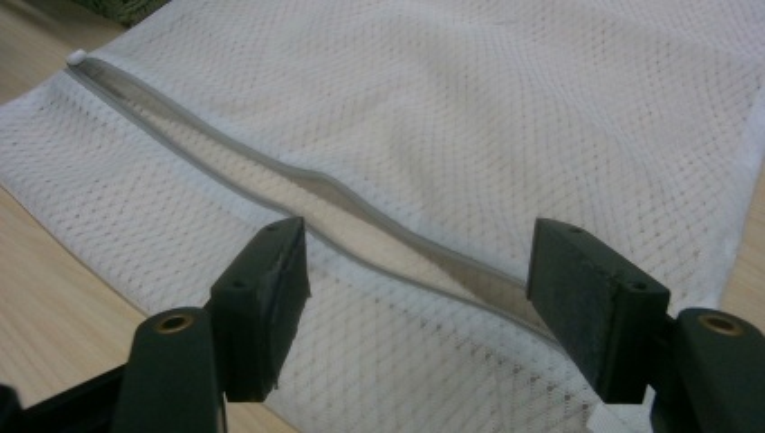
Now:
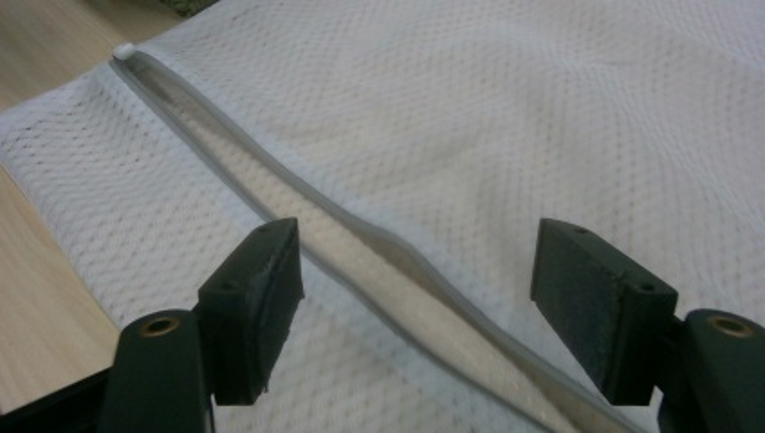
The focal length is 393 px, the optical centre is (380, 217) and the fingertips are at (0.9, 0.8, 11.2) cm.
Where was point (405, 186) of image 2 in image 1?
[330, 138]
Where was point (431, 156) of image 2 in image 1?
[349, 112]
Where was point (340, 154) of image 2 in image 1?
[274, 121]
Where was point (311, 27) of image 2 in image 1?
[241, 23]
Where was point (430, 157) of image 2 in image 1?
[349, 113]
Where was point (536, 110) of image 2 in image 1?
[436, 66]
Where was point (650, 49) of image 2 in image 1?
[528, 7]
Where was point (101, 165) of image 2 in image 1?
[68, 154]
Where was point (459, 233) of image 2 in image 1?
[375, 168]
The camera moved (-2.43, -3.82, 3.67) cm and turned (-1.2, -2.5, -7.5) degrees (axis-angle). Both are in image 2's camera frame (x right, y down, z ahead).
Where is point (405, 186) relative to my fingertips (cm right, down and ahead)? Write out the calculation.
In image 1: (330, 138)
Lens distortion: small
Without the rotation = (330, 138) rotated by (1.2, 2.5, 7.5) degrees = (358, 125)
Disparity in y = 125 - 186 = -61 px
Pixels from centre = 125 - 217 = -92 px
Depth = (focal length * move down - pixels from centre * move ahead) / disparity = (393 * (-3.82) - (-92) * 3.67) / (-61) = (-1501.26 - (-337.64)) / (-61) = -1163.62 / (-61) = 19.1 cm
Right of the camera = (x - centre x) * depth / focal length = (405 - 380) * 19.1 / 393 = 1.2 cm
Down from the camera = (y - centre y) * depth / focal length = (186 - 217) * 19.1 / 393 = -1.5 cm
Offset = (right, down, depth) - fingertips = (1.2, -1.5, 19.1) - (0.9, 0.8, 11.2) = (0.3, -2.3, 7.9) cm
Would the fingertips close on that exact spot? no
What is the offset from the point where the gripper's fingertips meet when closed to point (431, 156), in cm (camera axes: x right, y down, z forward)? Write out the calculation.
In image 1: (349, 112)
Lens distortion: small
Without the rotation = (349, 112) rotated by (1.2, 2.5, 7.5) degrees = (381, 101)
Disparity in y = 101 - 156 = -55 px
Pixels from centre = 101 - 217 = -116 px
Depth = (focal length * move down - pixels from centre * move ahead) / disparity = (393 * (-3.82) - (-116) * 3.67) / (-55) = (-1501.26 - (-425.72)) / (-55) = -1075.54 / (-55) = 19.6 cm
Right of the camera = (x - centre x) * depth / focal length = (431 - 380) * 19.6 / 393 = 2.5 cm
Down from the camera = (y - centre y) * depth / focal length = (156 - 217) * 19.6 / 393 = -3.0 cm
Offset = (right, down, depth) - fingertips = (2.5, -3.0, 19.6) - (0.9, 0.8, 11.2) = (1.6, -3.8, 8.4) cm
Would the fingertips close on that exact spot? no
